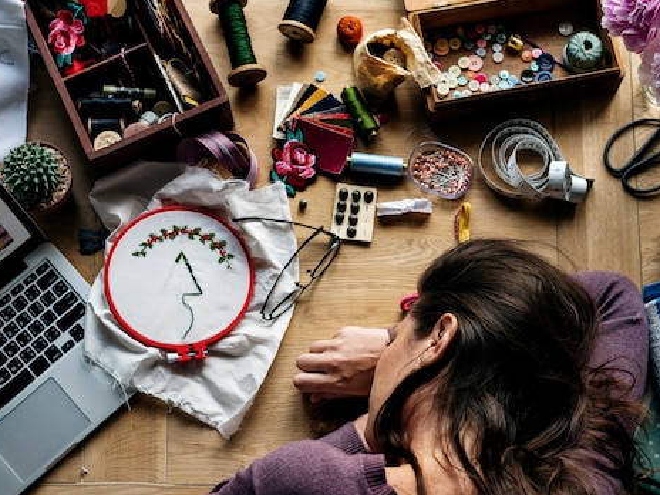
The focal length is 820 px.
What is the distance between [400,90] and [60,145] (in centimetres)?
62

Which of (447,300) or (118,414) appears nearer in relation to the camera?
(447,300)

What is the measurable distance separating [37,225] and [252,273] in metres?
0.38

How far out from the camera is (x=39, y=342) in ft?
4.43

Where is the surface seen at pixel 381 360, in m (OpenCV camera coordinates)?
(0.07, 0.15, 1.12)

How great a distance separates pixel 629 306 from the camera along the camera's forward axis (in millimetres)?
1311

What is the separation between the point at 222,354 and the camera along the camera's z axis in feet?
4.50

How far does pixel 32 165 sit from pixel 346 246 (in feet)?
1.77

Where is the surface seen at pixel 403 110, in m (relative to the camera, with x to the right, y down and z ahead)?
(0.13, -0.25, 1.48)

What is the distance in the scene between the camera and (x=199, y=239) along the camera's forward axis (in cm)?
140

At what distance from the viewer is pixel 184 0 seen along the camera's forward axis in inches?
59.3

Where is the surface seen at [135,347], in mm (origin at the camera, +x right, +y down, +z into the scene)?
(-320, 165, 1345)

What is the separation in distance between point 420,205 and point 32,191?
2.13ft

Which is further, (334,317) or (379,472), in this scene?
(334,317)

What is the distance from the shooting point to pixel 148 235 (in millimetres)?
1396

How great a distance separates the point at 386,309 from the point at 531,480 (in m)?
0.45

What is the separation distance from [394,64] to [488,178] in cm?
26

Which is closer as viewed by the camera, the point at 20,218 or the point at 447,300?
the point at 447,300

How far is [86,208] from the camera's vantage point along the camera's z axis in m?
1.43

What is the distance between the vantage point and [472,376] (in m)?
1.02

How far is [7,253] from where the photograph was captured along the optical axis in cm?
132
